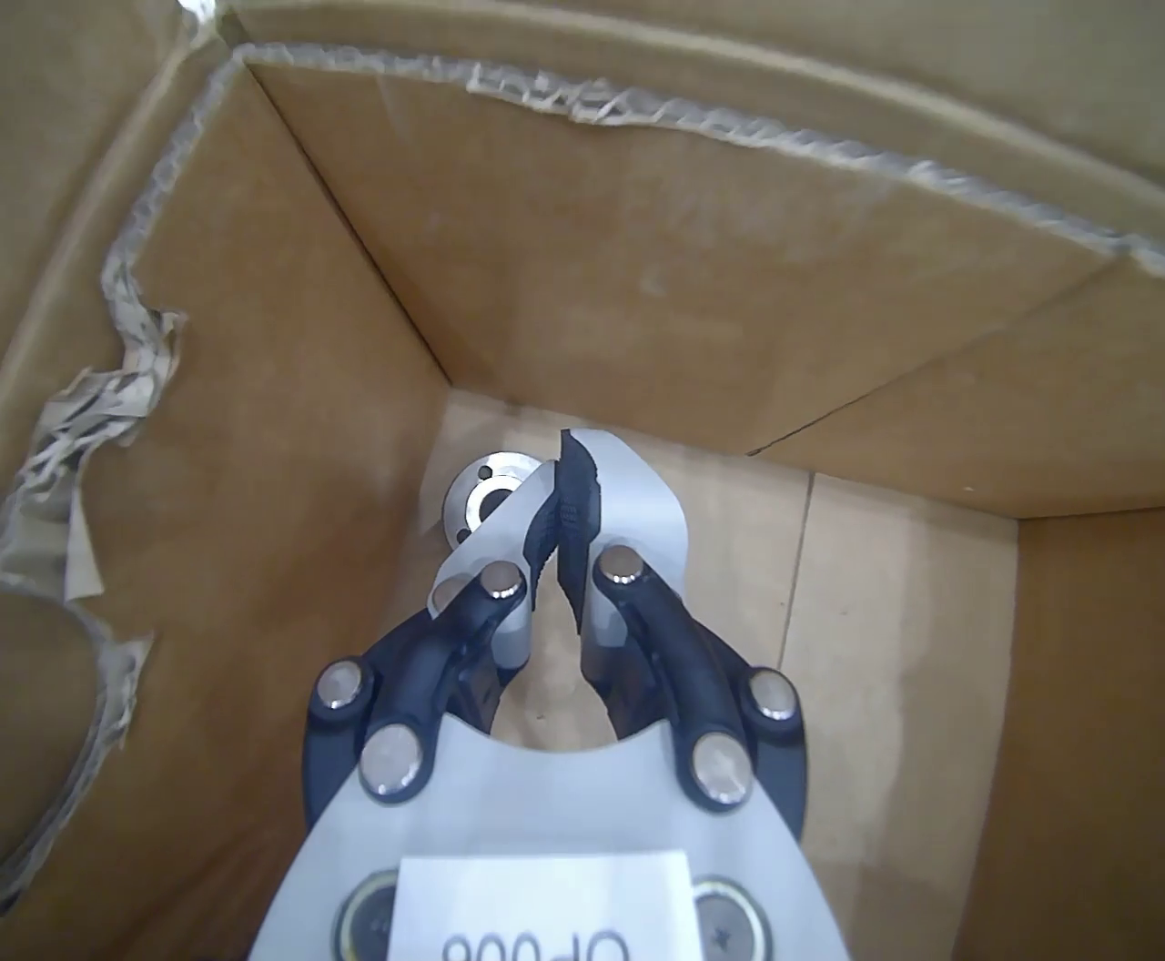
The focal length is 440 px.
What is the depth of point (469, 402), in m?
0.214
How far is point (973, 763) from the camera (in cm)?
18.1
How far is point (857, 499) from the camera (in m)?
0.204
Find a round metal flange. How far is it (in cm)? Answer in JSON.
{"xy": [491, 479], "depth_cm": 20.0}
